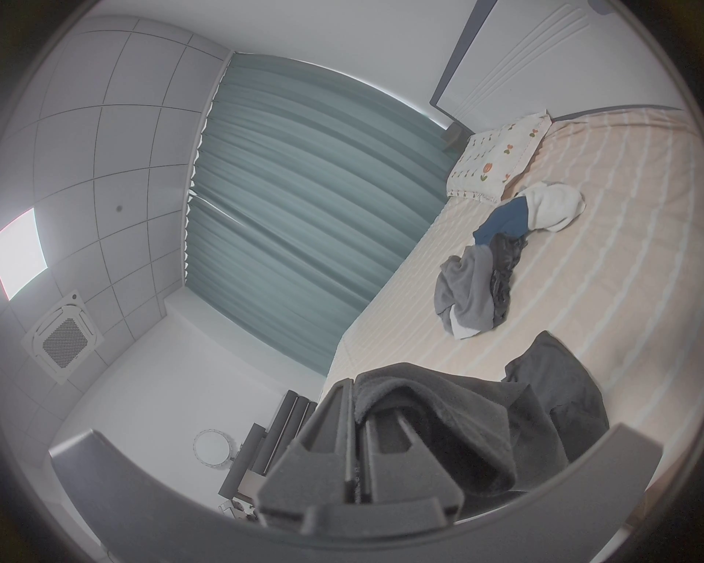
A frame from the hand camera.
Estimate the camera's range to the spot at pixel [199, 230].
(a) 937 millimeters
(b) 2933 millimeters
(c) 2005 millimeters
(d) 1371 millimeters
c
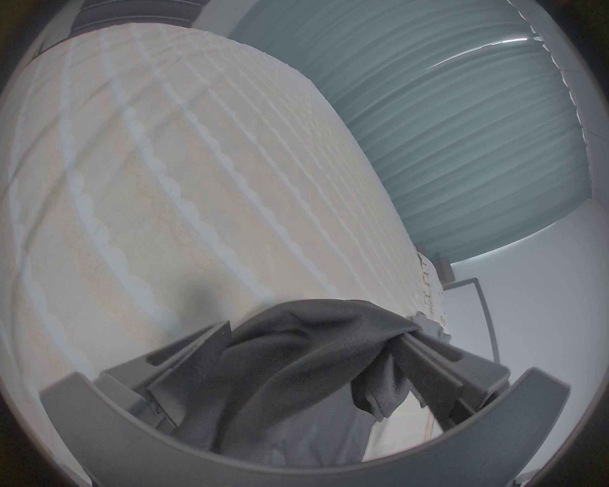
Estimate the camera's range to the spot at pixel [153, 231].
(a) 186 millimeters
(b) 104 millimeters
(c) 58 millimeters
b
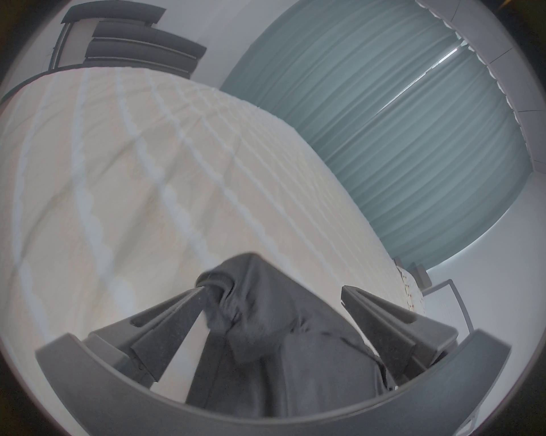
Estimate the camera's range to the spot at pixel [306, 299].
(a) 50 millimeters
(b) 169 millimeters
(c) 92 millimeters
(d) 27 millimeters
b
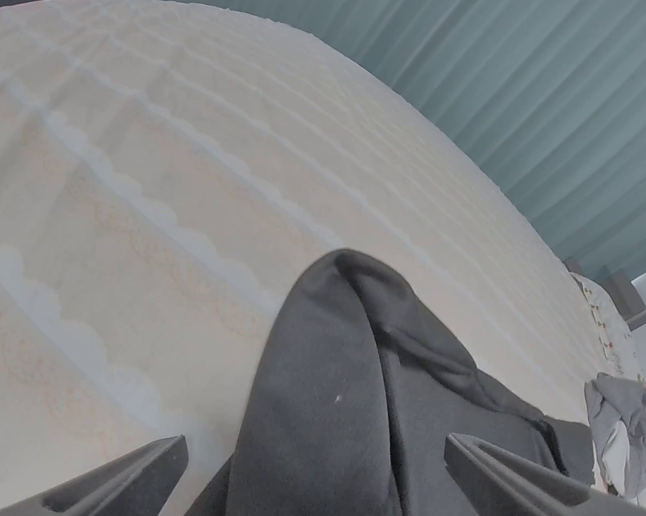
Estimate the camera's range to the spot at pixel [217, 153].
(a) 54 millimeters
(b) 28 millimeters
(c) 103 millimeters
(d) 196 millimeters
d
